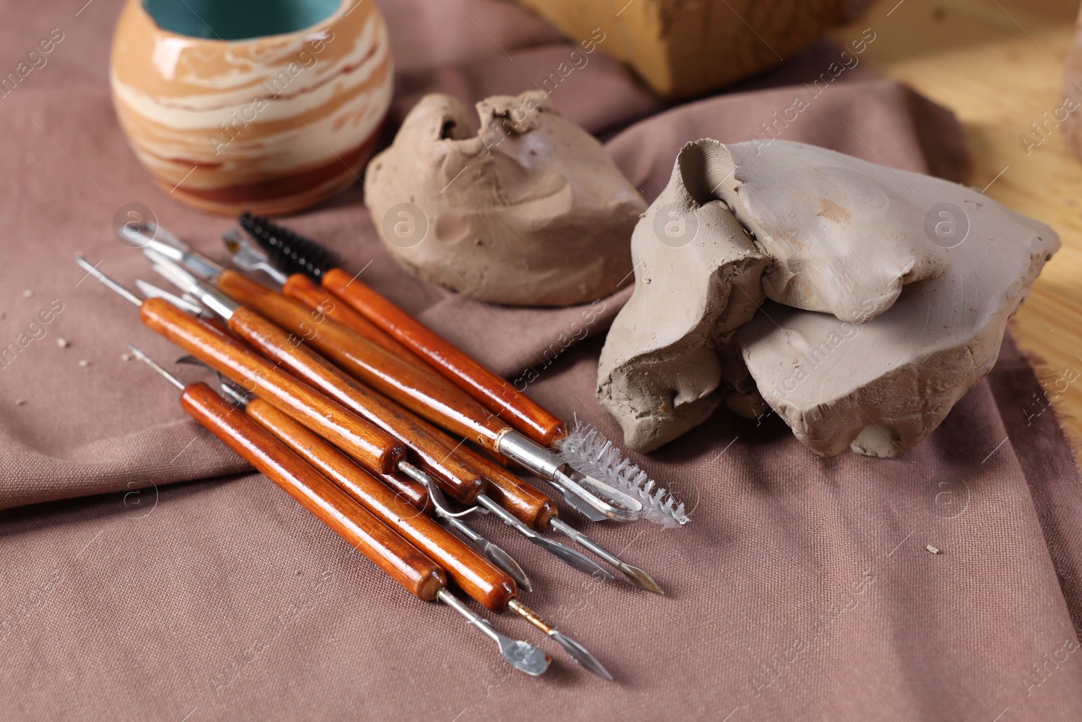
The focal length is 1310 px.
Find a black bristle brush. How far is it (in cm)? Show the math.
Location: (568, 447)
Endpoints: (241, 216), (685, 519)
Size in pixels = √((685 - 241)² + (519 - 216)²) = 538 px
Actual size ≈ 12.1 cm
Depth = focal length · actual size / size in pixels = 1310 · 12.1 / 538 = 29.5 cm
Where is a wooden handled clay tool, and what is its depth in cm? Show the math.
Location: (400, 382)
Endpoints: (128, 227), (638, 516)
Size in pixels = √((638 - 128)² + (516 - 227)²) = 586 px
Actual size ≈ 13.5 cm
Depth = focal length · actual size / size in pixels = 1310 · 13.5 / 586 = 30.2 cm
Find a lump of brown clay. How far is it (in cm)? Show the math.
Location: (836, 344)
Endpoints: (605, 348), (1049, 256)
Size in pixels = √((1049 - 605)² + (348 - 256)²) = 453 px
Actual size ≈ 9.7 cm
Depth = focal length · actual size / size in pixels = 1310 · 9.7 / 453 = 28.1 cm
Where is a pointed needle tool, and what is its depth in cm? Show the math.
Location: (341, 505)
Endpoints: (130, 346), (542, 671)
Size in pixels = √((542 - 130)² + (671 - 346)²) = 525 px
Actual size ≈ 11.4 cm
Depth = focal length · actual size / size in pixels = 1310 · 11.4 / 525 = 28.4 cm
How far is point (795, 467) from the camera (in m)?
0.302
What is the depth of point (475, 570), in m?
0.268
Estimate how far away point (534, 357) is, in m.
0.331
